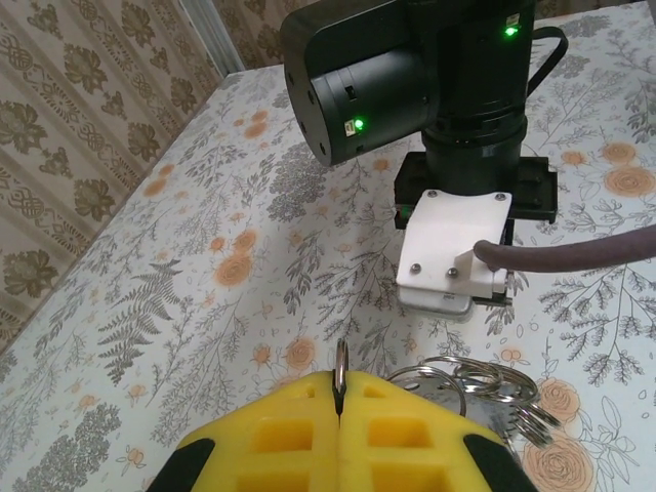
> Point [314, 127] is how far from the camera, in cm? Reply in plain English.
The camera sees point [314, 127] at a depth of 19.6 cm.
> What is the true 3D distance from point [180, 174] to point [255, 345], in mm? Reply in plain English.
A straight line from point [180, 174] to point [255, 345] would be 363 mm long.
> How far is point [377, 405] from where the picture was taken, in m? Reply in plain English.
Measured from the camera, point [377, 405] is 0.074 m away.
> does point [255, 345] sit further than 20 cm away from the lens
yes
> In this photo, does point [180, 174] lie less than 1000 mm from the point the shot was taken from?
yes
